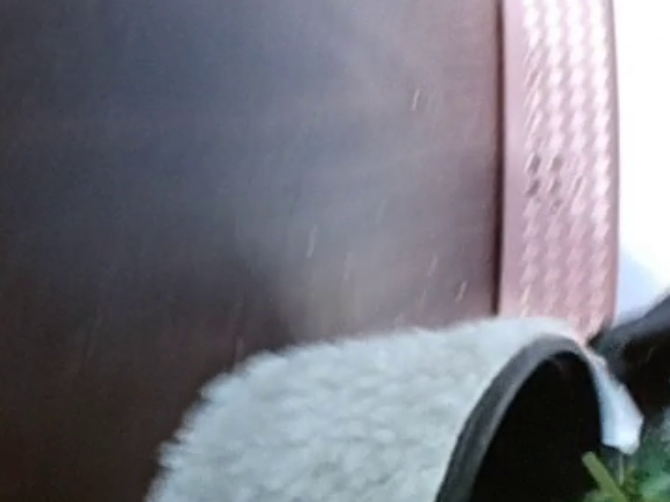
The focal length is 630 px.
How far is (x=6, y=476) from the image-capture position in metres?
0.084

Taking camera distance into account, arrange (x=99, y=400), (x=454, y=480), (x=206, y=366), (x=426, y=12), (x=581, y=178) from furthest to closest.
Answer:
(x=581, y=178)
(x=426, y=12)
(x=206, y=366)
(x=99, y=400)
(x=454, y=480)

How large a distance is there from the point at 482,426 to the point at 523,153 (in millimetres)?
358

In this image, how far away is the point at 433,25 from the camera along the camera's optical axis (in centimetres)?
27.0

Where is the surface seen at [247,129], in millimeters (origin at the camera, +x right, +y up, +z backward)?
(-20, 28, -140)

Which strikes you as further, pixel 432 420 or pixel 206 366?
pixel 206 366

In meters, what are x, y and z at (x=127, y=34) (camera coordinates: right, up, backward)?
(-0.037, 0.038, -0.103)

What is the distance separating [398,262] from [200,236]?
12.2cm

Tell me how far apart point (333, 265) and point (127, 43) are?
0.098 m

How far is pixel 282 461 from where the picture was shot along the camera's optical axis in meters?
0.093

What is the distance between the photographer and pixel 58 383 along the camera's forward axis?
9.4 cm

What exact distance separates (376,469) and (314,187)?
101 millimetres

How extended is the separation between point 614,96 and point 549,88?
0.151 feet

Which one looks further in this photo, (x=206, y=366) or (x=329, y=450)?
(x=206, y=366)

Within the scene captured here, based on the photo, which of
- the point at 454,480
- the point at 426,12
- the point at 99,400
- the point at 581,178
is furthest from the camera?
the point at 581,178

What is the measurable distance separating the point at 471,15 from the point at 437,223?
13.4cm

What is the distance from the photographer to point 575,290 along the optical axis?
0.399m

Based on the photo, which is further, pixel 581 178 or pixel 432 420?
pixel 581 178

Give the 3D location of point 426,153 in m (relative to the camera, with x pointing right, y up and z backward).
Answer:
(0.039, 0.041, -0.264)

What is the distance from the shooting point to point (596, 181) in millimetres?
390

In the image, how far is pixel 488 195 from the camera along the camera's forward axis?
1.265 ft

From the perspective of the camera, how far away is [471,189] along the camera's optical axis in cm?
34.1

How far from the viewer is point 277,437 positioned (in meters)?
0.098
